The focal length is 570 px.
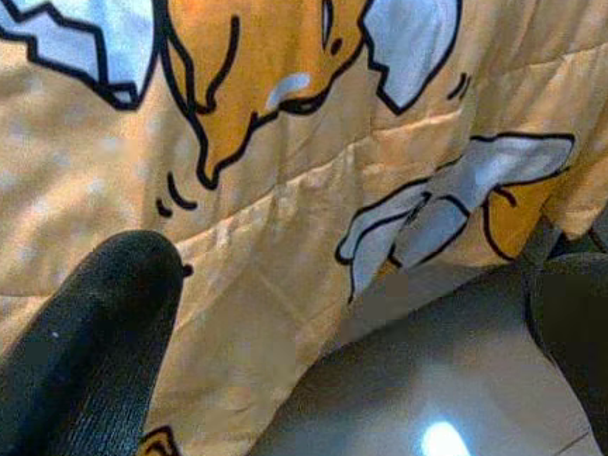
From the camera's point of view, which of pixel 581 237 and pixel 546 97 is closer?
pixel 546 97

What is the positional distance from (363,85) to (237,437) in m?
0.307

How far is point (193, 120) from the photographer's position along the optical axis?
0.333m

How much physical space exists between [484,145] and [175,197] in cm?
29.6

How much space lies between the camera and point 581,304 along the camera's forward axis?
8.9 cm

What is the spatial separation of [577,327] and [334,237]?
35.6cm

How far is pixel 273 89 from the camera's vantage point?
34.7cm

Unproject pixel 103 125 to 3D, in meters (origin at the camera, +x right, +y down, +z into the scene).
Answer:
(-0.106, -0.054, 0.303)

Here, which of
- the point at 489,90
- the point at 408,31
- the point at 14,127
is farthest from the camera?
the point at 489,90

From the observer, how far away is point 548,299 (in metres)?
0.099

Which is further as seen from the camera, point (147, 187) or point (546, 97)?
point (546, 97)

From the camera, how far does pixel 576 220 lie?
2.102 feet

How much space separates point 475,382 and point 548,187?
1.207 feet

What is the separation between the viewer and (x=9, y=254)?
318 millimetres

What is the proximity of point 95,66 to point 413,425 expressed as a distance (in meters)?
0.655

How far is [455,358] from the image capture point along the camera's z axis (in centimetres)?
83.9

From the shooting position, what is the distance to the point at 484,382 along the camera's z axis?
0.821 metres

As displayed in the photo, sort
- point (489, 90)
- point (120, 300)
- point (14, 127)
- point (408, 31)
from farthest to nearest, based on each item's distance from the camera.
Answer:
point (489, 90) > point (408, 31) > point (14, 127) > point (120, 300)

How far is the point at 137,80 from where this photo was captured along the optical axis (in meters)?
0.312

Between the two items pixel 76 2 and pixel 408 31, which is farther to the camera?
pixel 408 31

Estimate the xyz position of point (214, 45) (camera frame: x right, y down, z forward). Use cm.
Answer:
(-5.1, -10.4, 32.4)

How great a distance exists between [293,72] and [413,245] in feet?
0.825

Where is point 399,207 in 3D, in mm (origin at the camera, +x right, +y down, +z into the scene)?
(78, -17, 469)
